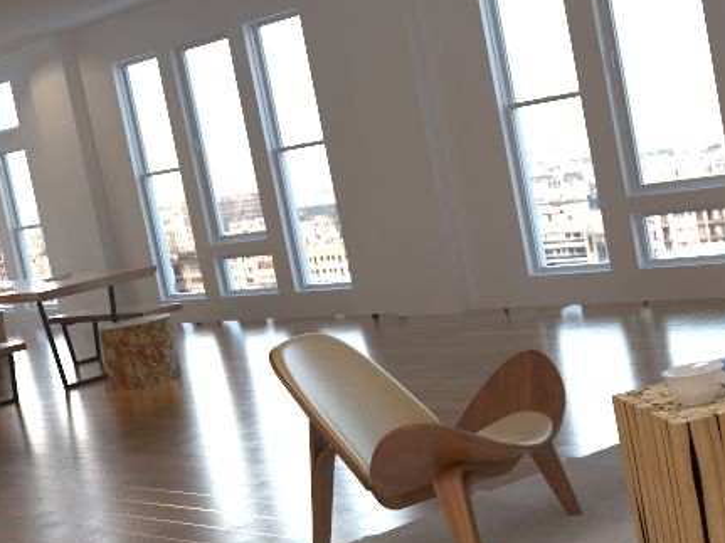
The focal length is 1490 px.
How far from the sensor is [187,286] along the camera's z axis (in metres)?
13.3

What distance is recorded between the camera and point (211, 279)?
12860mm

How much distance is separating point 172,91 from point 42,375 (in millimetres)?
2727

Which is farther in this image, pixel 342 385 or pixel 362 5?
pixel 362 5

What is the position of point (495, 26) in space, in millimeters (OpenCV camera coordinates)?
(870, -1609, 9736)

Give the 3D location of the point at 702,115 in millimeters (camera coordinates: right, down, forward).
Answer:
(1974, -913, 8532)

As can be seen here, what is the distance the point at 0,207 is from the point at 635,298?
8443 mm

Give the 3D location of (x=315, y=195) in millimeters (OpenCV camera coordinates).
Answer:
(-354, -584, 11605)

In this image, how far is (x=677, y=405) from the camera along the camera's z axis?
3555 mm

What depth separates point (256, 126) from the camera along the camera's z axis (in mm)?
11887

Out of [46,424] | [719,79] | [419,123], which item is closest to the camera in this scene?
[719,79]

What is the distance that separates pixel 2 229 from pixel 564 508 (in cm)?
1191

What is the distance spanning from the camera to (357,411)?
455 centimetres

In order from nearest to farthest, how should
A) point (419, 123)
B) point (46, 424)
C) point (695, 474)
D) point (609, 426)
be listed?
point (695, 474)
point (609, 426)
point (46, 424)
point (419, 123)

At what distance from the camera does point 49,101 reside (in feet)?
46.3

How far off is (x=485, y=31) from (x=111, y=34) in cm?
467

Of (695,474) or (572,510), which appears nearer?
(695,474)

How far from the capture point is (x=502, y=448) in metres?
4.02

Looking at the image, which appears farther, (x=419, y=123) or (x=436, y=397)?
(x=419, y=123)

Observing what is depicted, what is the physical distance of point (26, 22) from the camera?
10.9 meters

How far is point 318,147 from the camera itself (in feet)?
37.5

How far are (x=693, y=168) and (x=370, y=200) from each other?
2.98 m

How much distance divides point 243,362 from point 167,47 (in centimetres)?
373
